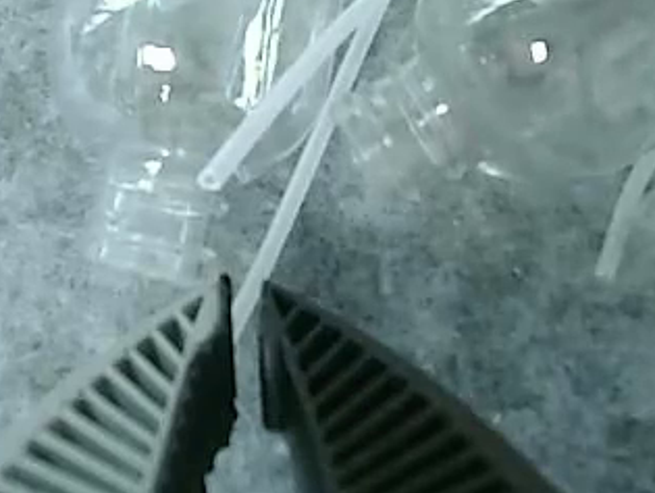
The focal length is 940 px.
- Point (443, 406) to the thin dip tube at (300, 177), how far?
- Approximately 0.07 m
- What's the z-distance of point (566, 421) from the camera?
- Approximately 0.15 m
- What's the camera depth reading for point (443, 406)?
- Approximately 0.10 m
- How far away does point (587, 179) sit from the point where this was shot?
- Approximately 0.16 m
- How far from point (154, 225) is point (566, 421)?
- Approximately 0.08 m
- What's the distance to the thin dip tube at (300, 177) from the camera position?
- Approximately 0.16 m
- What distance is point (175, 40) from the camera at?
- Approximately 0.17 m
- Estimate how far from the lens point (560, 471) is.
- Approximately 0.15 m
